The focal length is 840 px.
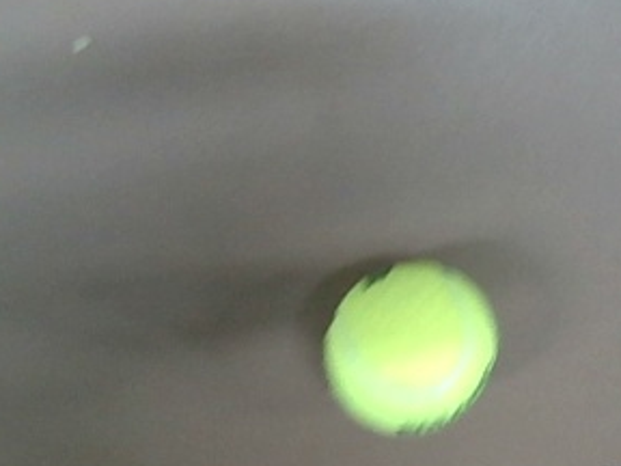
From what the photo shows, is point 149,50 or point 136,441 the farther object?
point 136,441

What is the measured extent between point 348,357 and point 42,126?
0.161m

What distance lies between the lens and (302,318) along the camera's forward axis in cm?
38.0

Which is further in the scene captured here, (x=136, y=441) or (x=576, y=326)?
(x=136, y=441)

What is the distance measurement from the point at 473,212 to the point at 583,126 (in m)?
0.061

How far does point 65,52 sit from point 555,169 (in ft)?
0.696

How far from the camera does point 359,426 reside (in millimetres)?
392

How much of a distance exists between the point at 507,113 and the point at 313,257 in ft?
0.346

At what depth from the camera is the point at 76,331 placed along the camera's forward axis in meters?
0.387

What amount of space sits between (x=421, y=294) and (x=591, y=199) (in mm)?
94

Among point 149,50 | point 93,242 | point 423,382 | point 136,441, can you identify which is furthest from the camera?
point 136,441

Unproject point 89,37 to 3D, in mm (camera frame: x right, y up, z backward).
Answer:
(-90, 81, -352)

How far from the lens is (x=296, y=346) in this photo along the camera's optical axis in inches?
15.09

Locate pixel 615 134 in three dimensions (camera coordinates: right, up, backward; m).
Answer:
(0.132, 0.042, -0.348)

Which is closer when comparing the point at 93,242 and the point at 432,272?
the point at 432,272

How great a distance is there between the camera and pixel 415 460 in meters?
0.395

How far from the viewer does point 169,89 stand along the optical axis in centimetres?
35.6

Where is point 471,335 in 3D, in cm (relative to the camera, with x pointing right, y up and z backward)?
(6.3, -4.0, -32.3)

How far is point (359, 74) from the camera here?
34.9 cm

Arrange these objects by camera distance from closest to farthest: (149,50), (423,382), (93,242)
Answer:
1. (423,382)
2. (149,50)
3. (93,242)

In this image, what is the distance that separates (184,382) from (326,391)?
0.211ft

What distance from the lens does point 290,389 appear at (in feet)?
1.276

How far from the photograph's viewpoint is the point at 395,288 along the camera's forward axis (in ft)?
1.084
